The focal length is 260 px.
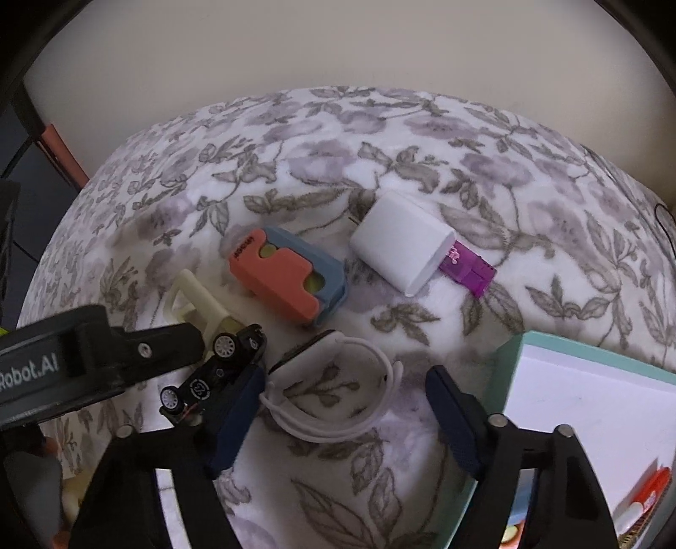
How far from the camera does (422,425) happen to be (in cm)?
11.3

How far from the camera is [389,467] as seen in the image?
10.6 cm

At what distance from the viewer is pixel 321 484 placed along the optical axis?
0.106 meters

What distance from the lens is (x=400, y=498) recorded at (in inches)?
3.86

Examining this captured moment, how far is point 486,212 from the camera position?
0.518 feet

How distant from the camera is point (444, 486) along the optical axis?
0.319 feet

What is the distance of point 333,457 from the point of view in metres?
0.112

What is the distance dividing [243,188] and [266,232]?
8.1 cm

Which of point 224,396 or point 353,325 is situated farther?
point 353,325

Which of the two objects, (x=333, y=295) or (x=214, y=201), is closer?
(x=333, y=295)

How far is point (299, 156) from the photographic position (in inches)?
8.30

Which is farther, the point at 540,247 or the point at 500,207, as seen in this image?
the point at 500,207

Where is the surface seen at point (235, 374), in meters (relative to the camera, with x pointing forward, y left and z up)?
(0.110, 0.050, -0.036)

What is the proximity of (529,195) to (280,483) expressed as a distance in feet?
0.865

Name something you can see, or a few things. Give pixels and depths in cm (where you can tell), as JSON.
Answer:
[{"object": "floral plush blanket", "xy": [422, 139], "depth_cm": 20.0}, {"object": "looped white silicone band", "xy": [333, 392]}]

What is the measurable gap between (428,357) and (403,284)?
4.0 centimetres

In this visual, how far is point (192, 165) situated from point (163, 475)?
0.314m

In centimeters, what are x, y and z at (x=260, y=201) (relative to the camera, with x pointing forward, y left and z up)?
(18.8, 6.5, 7.6)
